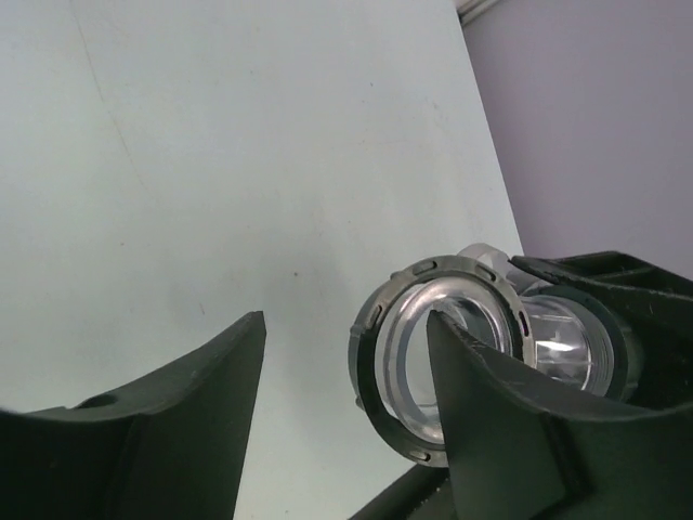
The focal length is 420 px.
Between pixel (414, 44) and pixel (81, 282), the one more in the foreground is pixel (81, 282).
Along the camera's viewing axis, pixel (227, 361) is 11 centimeters out.
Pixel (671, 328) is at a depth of 20 centimeters.
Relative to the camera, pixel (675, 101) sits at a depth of 67 centimeters.
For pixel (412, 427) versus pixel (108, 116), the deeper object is pixel (108, 116).
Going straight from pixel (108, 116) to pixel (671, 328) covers 39 centimeters.
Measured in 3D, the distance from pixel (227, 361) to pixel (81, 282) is 24 centimeters.
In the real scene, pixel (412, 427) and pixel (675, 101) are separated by 78 centimeters, point to point.
